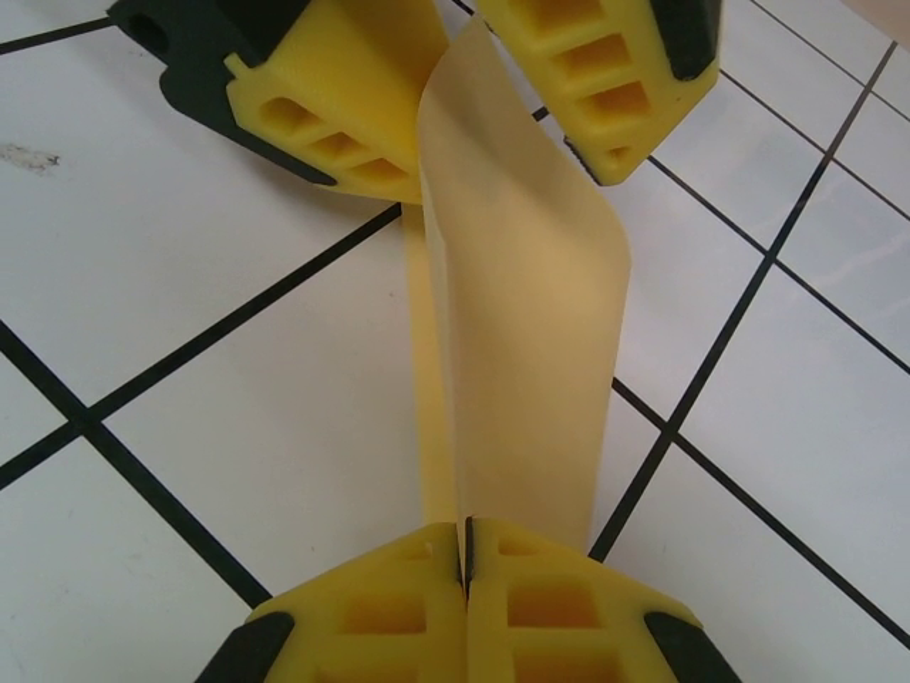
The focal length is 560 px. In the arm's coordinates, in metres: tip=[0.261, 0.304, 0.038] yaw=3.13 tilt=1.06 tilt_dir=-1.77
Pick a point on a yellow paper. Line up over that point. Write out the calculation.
Yellow paper: pixel (529, 248)
Going straight down, the gripper lands at: (423, 585)
Offset right in the image ≈ 0.020 m
Offset up in the image ≈ 0.077 m
Image right, in the arm's axes = (cos(yaw), sin(yaw)) = (cos(3.13), sin(3.13)) = (-1.000, 0.012)
Image up, in the arm's axes = (-sin(yaw), cos(yaw)) = (-0.012, -1.000)
Move = offset right × image right + offset up × image up = 0.020 × (-1.000, 0.012) + 0.077 × (-0.012, -1.000) = (-0.021, -0.077) m
New position = tip + move = (0.261, 0.304) + (-0.021, -0.077) = (0.240, 0.227) m
Length of the move = √((-0.021)² + (-0.077)²) = 0.080 m
Lined up already (within 0.02 m)? 0.080 ≥ 0.02, so no
